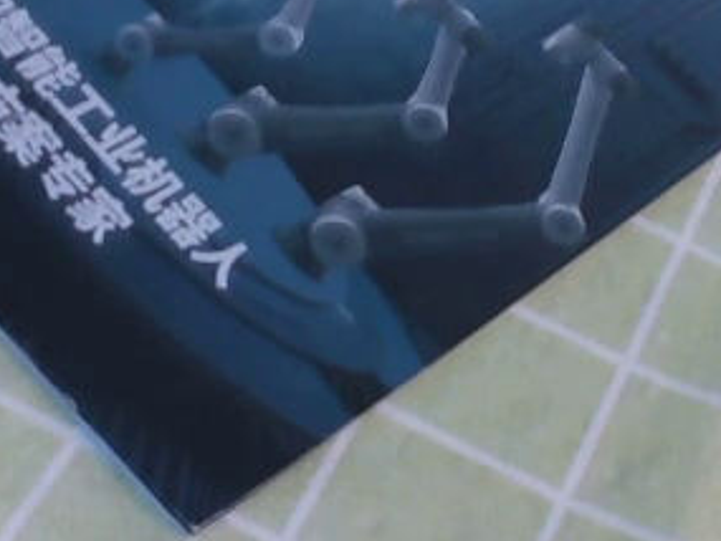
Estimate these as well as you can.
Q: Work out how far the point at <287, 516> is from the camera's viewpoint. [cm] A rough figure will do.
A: The point at <287, 516> sits about 31 cm away.
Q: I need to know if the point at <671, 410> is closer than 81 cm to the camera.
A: yes
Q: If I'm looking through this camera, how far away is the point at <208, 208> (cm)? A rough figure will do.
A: 35 cm, roughly.
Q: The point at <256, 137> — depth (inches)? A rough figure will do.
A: 14 in, roughly.
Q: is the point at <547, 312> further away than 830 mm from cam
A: no
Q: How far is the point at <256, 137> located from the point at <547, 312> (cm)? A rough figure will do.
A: Straight line: 8 cm.
